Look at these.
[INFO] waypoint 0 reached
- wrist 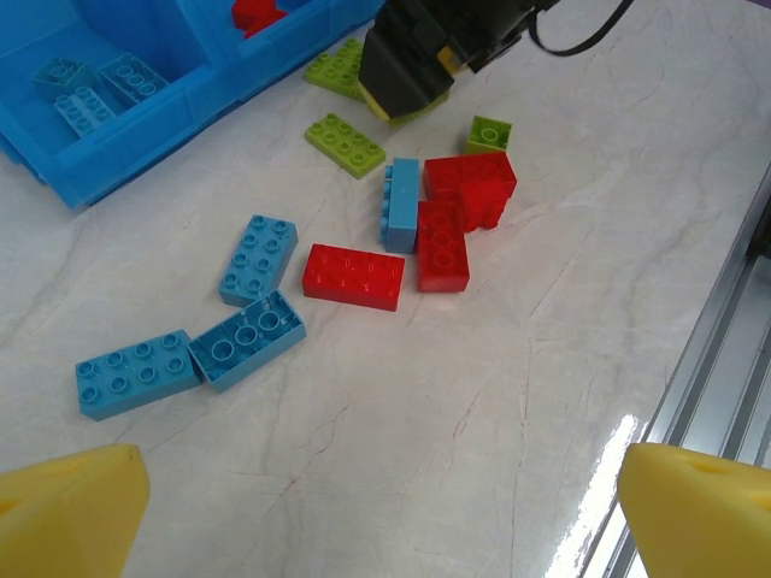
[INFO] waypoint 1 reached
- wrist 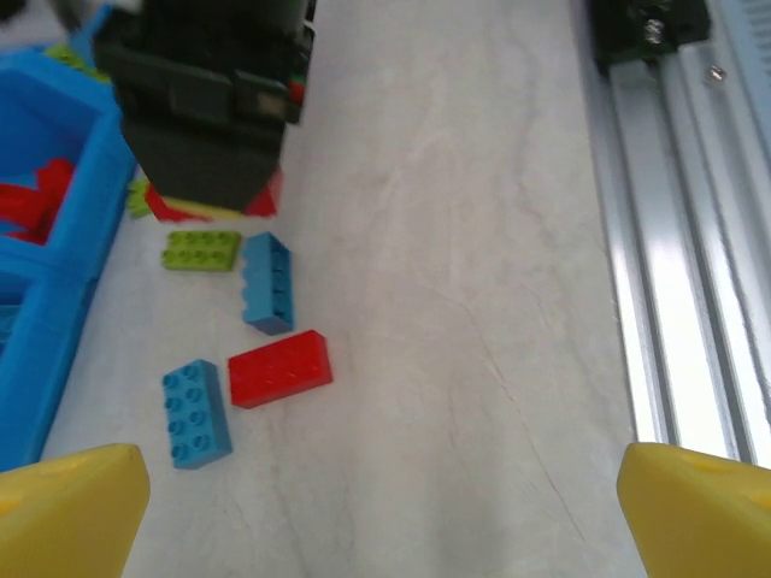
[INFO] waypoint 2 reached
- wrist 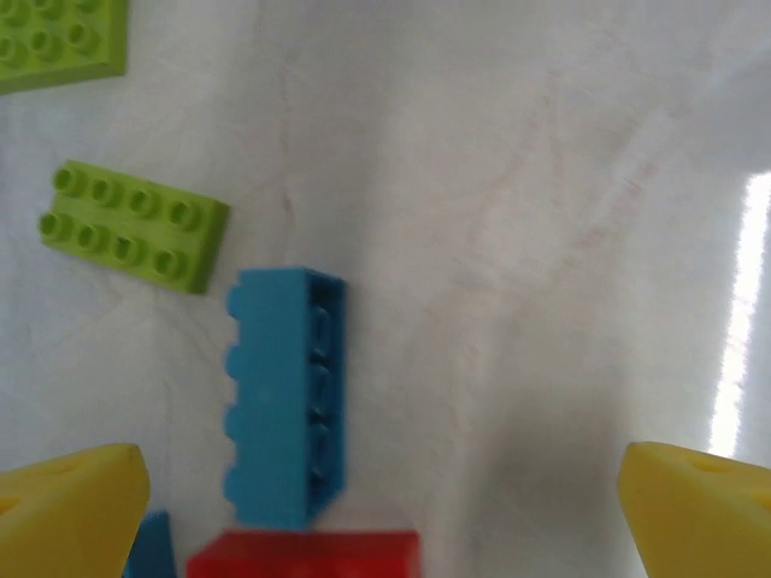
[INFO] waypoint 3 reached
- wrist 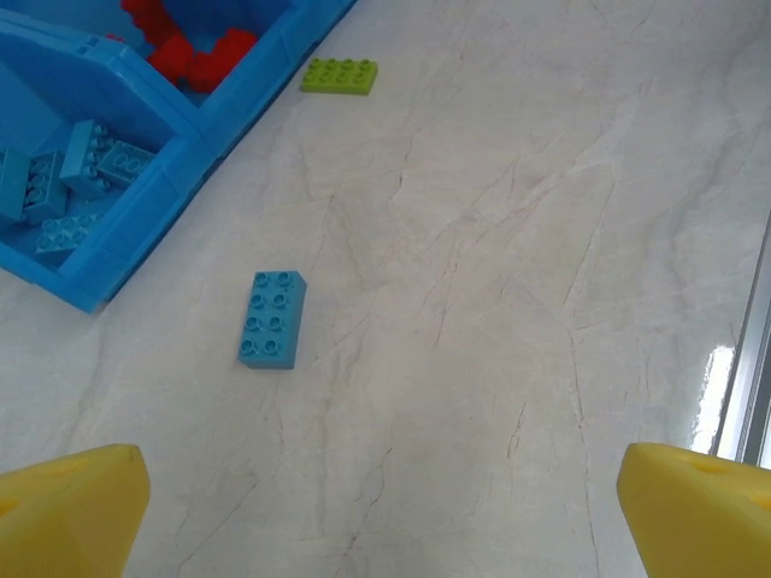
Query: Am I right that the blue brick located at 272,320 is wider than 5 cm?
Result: no
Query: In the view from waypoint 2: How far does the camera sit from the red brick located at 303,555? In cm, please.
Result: The camera is 12.6 cm from the red brick located at 303,555.
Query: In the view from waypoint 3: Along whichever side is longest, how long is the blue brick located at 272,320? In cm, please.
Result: Looks like 6.4 cm.
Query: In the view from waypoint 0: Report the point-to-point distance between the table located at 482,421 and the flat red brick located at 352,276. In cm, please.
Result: 12.2 cm
